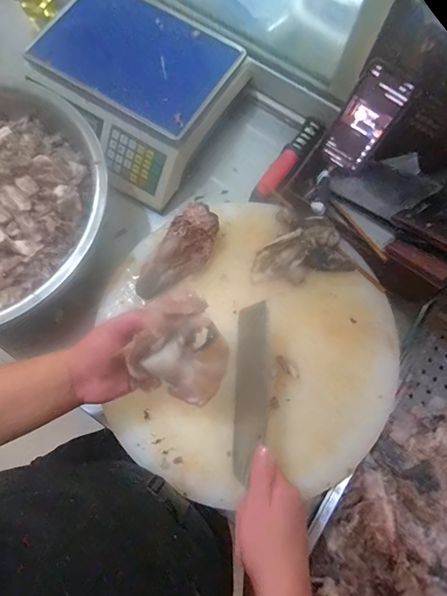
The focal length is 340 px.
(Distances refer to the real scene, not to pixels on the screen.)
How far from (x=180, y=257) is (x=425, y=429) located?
480 mm

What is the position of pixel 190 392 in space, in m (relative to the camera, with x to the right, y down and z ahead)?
(-0.037, 0.107, 0.383)

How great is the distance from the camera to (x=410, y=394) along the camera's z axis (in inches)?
23.19

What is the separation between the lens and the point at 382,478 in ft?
1.71

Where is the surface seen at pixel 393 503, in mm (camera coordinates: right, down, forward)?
(252, 305, 500)

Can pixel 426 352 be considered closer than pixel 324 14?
Yes

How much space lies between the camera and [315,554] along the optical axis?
0.48m

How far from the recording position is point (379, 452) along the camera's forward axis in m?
0.55

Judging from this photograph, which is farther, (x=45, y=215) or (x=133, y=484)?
(x=45, y=215)

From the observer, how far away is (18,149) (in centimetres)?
50.6

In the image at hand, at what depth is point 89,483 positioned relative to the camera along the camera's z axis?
1.224 ft

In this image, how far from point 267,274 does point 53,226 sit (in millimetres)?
333

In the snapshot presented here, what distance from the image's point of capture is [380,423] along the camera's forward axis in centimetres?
48.4

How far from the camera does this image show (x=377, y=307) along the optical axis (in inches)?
20.60

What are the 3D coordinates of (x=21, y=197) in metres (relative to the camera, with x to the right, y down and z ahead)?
(-0.297, -0.148, 0.495)

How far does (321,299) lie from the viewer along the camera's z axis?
0.52 metres

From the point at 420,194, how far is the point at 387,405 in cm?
32.0

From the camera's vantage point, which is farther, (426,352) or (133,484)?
(426,352)

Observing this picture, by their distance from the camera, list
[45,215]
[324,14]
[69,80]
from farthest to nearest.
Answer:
[324,14] > [69,80] > [45,215]

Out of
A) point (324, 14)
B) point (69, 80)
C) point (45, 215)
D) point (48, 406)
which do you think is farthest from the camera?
point (324, 14)

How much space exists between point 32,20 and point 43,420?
32.92 inches

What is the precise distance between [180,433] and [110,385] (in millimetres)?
156

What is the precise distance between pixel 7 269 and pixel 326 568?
619 mm
